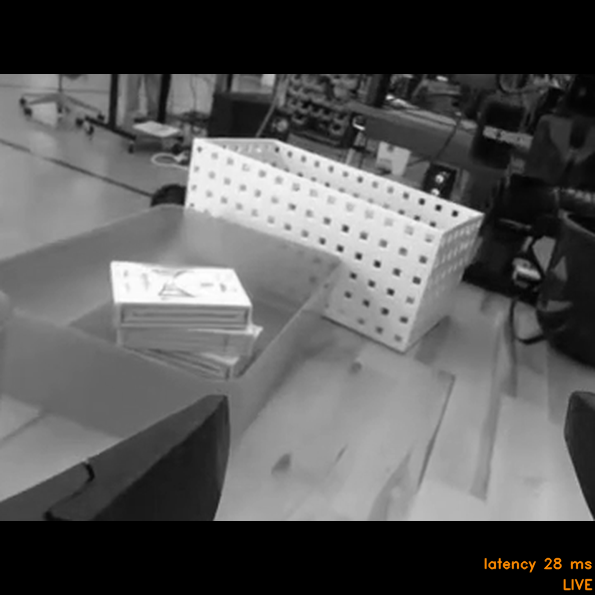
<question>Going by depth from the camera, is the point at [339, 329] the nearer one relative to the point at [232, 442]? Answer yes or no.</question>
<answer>no</answer>
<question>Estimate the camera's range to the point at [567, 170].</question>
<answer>447 millimeters</answer>
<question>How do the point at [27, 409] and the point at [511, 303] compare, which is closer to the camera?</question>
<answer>the point at [27, 409]</answer>
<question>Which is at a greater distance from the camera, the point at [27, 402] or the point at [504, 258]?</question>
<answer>the point at [504, 258]</answer>
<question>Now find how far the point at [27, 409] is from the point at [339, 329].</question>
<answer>276 millimeters</answer>
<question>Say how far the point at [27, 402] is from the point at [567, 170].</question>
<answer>448 millimeters</answer>
